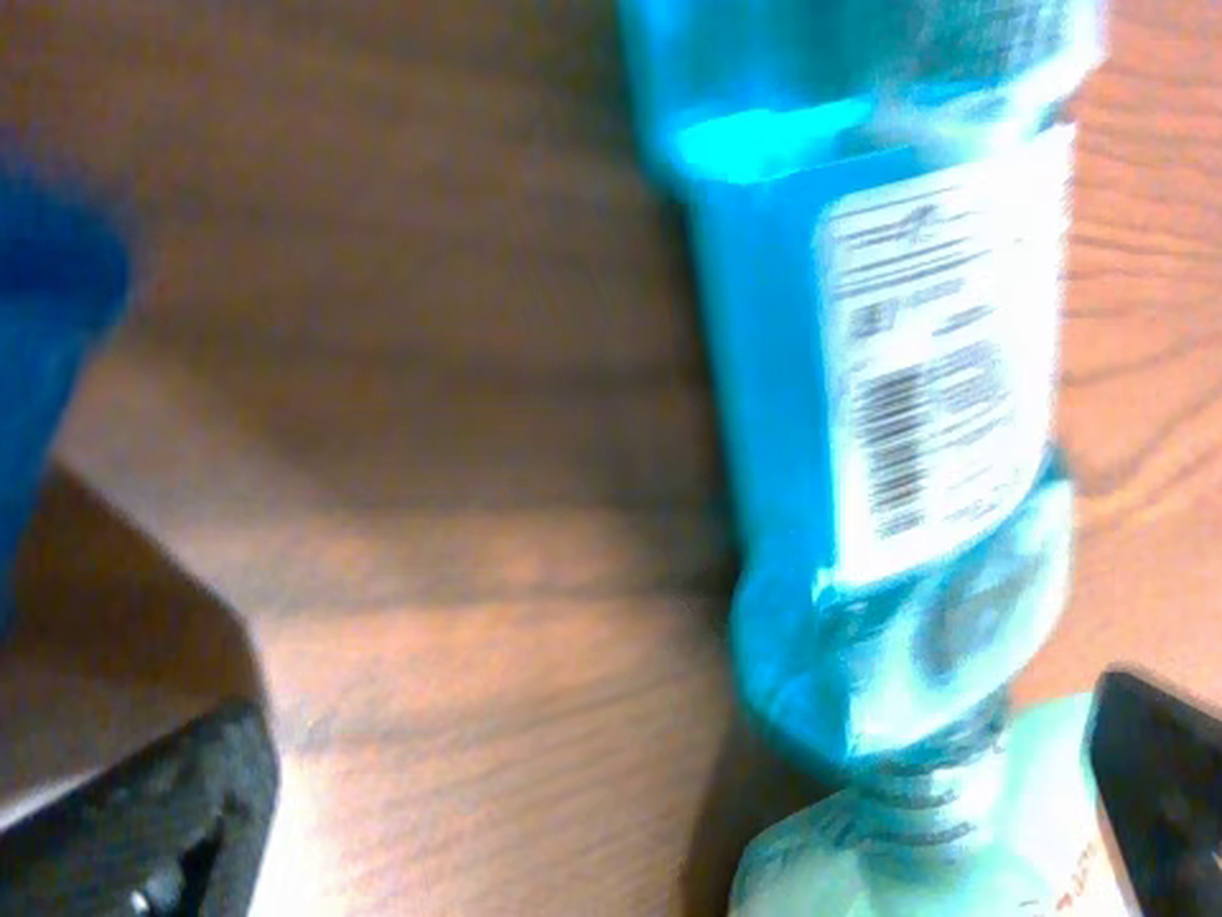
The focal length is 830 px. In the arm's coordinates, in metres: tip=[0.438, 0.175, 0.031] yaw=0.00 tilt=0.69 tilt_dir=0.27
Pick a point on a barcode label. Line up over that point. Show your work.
Barcode label: at (917, 225)
Going straight down, the gripper lands at: (506, 641)
Error right in the image ≈ 0.041 m
Error up in the image ≈ 0.059 m
Image right, in the arm's axes = (cos(yaw), sin(yaw)) = (cos(0.00), sin(0.00)) = (1.000, 0.000)
Image up, in the arm's axes = (-sin(yaw), cos(yaw)) = (0.000, 1.000)
Move = error right · image right + error up · image up = 0.041 · (1.000, 0.000) + 0.059 · (0.000, 1.000) = (0.041, 0.059) m
Target = tip + move = (0.438, 0.175) + (0.041, 0.059) = (0.479, 0.234) m
Distance to move = √(0.041² + 0.059²) = 0.072 m
Lined up already (within 0.02 m)? 0.072 ≥ 0.02, so no
